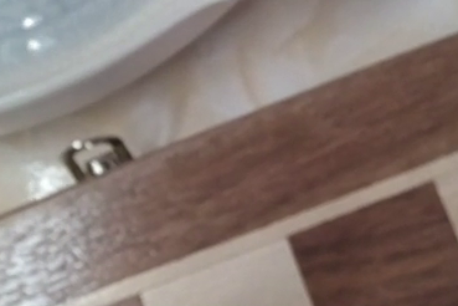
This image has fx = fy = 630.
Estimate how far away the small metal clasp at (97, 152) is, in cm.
13.7
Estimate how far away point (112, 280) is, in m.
0.123
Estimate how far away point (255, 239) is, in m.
0.122
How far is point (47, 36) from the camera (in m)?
0.149
